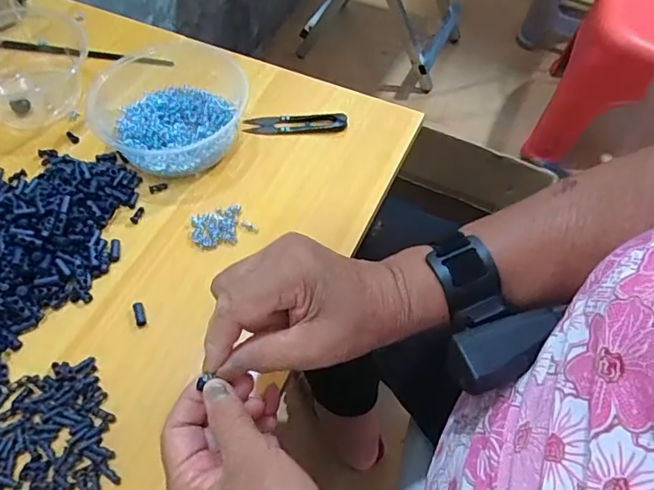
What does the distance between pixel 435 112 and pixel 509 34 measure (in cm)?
59.5

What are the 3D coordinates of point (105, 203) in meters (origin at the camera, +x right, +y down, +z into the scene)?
(-0.194, -0.036, 0.454)

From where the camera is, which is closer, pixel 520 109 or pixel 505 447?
pixel 505 447

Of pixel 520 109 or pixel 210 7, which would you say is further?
pixel 520 109

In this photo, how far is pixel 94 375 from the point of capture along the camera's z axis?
1.257ft

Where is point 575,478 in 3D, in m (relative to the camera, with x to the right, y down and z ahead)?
(0.106, 0.099, 0.220)

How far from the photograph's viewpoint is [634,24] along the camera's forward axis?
1.124m

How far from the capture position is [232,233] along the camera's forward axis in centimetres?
45.1

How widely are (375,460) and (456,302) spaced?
0.567 metres

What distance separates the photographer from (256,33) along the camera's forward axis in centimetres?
130.7

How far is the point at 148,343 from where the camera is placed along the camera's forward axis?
0.398 metres

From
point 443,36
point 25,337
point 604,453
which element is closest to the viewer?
point 604,453

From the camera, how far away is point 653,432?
0.666 feet

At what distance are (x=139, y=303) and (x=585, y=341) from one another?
0.318m

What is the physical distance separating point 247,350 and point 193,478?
2.84 inches

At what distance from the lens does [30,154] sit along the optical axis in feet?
1.630

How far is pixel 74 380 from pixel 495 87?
1.272 meters

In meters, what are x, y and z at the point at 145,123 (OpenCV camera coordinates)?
(-0.176, -0.117, 0.500)

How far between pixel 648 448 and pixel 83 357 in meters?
0.363

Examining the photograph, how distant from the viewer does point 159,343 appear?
0.398 metres

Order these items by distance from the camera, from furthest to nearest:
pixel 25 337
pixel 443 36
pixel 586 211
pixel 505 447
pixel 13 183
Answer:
1. pixel 443 36
2. pixel 13 183
3. pixel 25 337
4. pixel 586 211
5. pixel 505 447

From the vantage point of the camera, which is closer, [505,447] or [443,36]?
[505,447]

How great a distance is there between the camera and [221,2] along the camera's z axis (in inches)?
43.71
